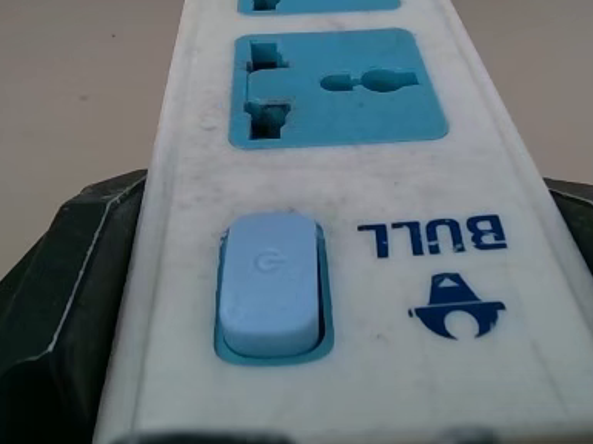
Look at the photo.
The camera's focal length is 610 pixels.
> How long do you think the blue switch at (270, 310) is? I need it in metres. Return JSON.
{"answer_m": 0.017}
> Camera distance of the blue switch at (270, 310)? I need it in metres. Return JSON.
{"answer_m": 0.063}
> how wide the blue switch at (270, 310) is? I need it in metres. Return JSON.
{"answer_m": 0.011}
